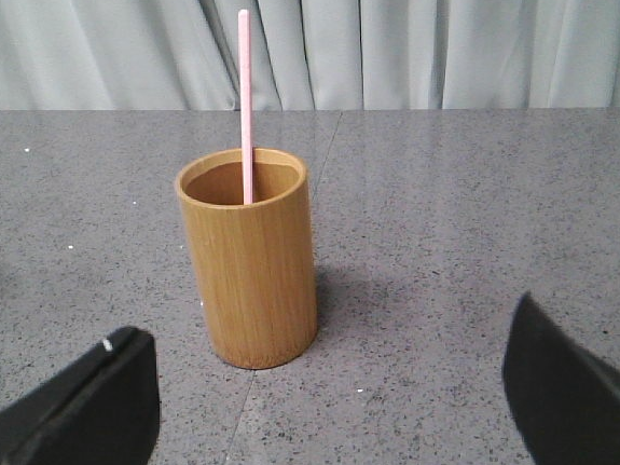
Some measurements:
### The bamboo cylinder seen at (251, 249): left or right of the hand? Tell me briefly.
Left!

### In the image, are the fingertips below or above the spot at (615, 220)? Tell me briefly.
In the image, the fingertips are below the spot at (615, 220).

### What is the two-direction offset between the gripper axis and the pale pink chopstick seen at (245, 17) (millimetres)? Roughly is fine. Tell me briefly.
Slide 50 mm left and 69 mm up.

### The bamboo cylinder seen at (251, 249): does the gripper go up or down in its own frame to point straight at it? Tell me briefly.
You'd move down.

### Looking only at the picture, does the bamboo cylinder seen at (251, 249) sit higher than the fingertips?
Yes.

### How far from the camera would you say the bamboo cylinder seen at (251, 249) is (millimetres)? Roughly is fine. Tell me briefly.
It's roughly 308 mm from the lens.

